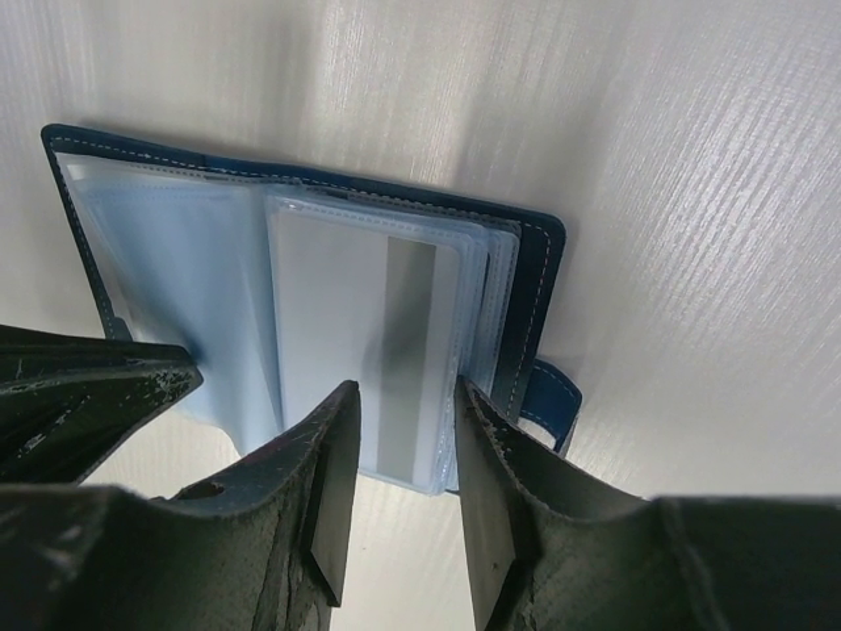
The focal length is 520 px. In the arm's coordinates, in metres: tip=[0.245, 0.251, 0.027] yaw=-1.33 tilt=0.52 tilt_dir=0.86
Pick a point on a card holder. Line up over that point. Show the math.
Card holder: pixel (503, 249)
Spot straight below the gripper: (417, 373)
Offset right in the picture ≈ 0.024 m
Offset up in the picture ≈ 0.042 m
Picture right, in the arm's axes = (cos(yaw), sin(yaw)) = (cos(-1.33), sin(-1.33)) = (0.238, -0.971)
Picture up, in the arm's axes = (-sin(yaw), cos(yaw)) = (0.971, 0.238)
Move = offset right · picture right + offset up · picture up = 0.024 · (0.238, -0.971) + 0.042 · (0.971, 0.238) = (0.046, -0.013) m
New position = tip + move = (0.245, 0.251) + (0.046, -0.013) = (0.291, 0.238) m
Length of the move = √(0.046² + (-0.013)²) = 0.048 m
Already lined up (within 0.02 m)? 0.048 ≥ 0.02, so no
